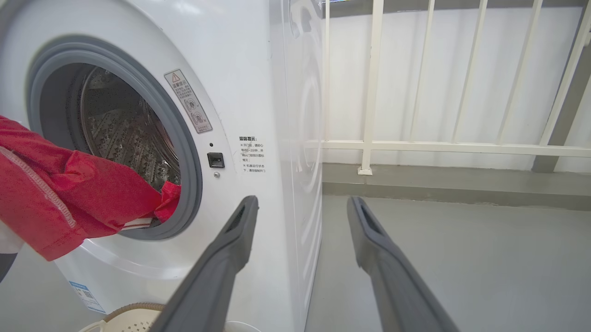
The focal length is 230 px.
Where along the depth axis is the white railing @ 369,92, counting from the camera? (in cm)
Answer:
I'd estimate 94.4 centimetres.
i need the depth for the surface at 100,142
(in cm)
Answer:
48.2 centimetres, roughly.
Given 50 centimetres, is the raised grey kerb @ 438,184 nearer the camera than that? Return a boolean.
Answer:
False
